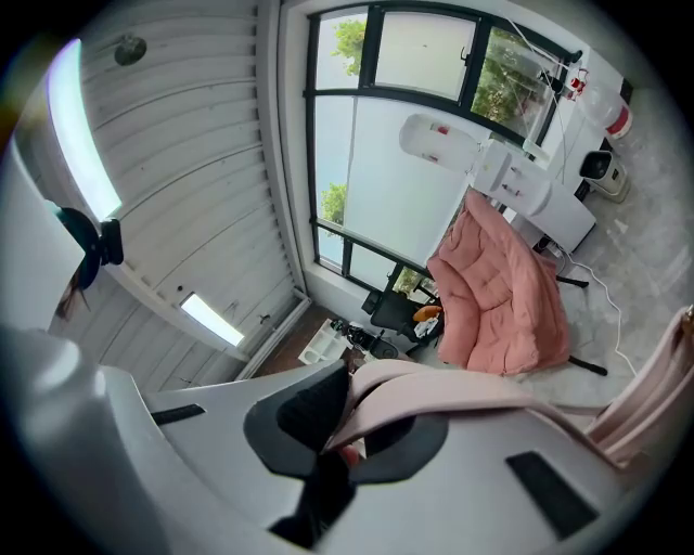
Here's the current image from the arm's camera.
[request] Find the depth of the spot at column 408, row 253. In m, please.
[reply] approx. 2.18 meters
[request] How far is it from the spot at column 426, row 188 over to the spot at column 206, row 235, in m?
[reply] approx. 2.45 meters
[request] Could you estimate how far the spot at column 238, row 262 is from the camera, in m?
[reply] approx. 2.05 meters
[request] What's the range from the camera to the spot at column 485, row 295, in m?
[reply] approx. 0.87 meters
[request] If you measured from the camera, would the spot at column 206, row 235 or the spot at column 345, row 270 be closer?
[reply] the spot at column 206, row 235
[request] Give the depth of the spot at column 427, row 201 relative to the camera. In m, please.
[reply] approx. 1.57 meters
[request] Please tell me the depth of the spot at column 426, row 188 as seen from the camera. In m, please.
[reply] approx. 1.48 meters
